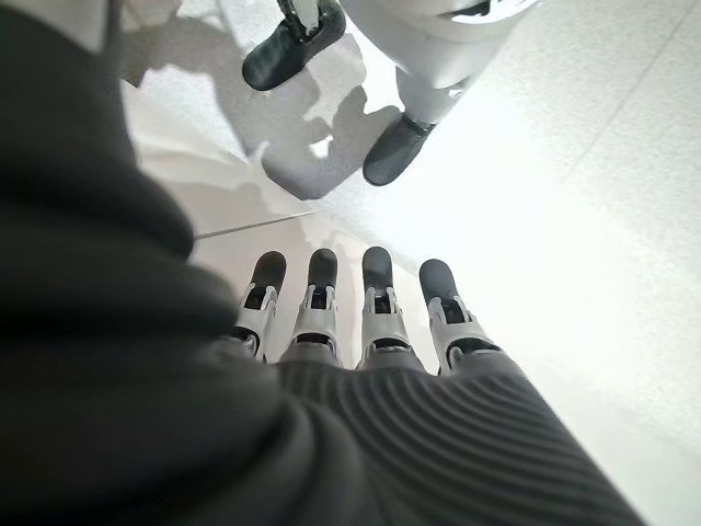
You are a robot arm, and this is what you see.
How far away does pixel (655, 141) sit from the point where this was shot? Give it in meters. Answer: 0.44 m, roughly.
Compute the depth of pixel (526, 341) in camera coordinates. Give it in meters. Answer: I'd say 0.51 m.
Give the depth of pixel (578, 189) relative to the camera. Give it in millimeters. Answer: Somewhere near 467 mm.
